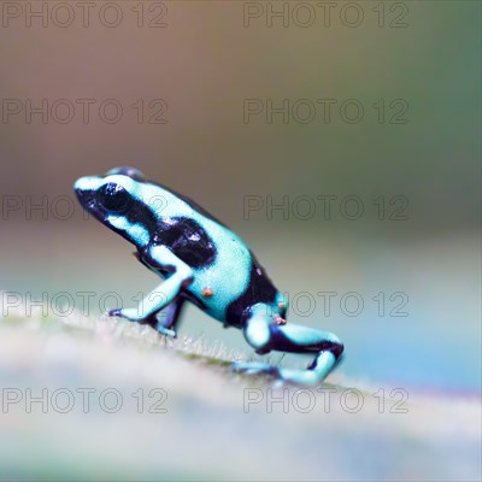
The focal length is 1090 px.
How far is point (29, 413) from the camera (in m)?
0.094
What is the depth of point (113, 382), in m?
0.098
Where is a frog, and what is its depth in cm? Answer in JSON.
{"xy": [201, 272], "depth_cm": 13.8}
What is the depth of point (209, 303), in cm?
13.8
